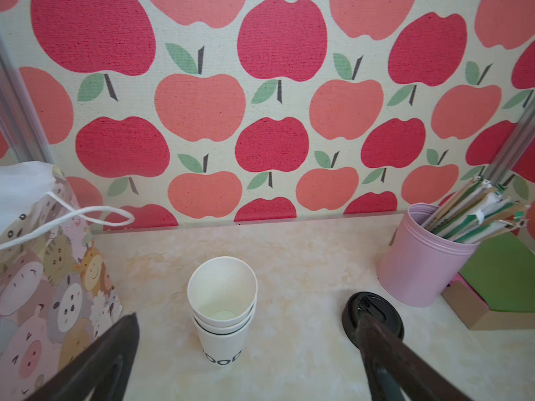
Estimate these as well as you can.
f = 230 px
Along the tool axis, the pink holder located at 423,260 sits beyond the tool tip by 0.24 meters.
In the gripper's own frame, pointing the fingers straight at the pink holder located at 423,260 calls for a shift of 0.30 meters right and 0.18 meters down.
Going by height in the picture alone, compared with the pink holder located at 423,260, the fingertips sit lower.
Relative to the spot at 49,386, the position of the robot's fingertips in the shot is higher.
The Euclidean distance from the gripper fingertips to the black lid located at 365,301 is 0.38 meters.
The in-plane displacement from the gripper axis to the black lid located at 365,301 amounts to 0.21 meters right and 0.24 meters down.
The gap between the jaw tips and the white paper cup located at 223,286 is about 0.24 meters.
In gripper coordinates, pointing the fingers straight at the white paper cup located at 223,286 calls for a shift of 0.03 meters left and 0.17 meters down.
